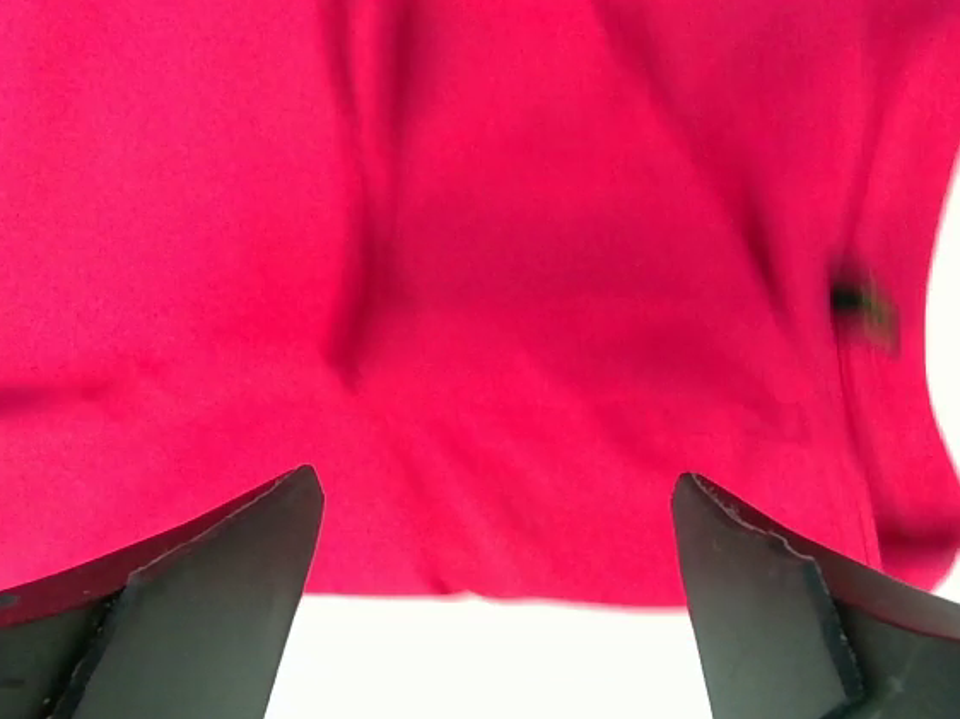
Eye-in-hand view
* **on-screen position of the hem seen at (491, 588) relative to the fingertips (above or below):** below
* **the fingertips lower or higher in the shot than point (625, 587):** higher
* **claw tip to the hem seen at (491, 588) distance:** 0.11 m
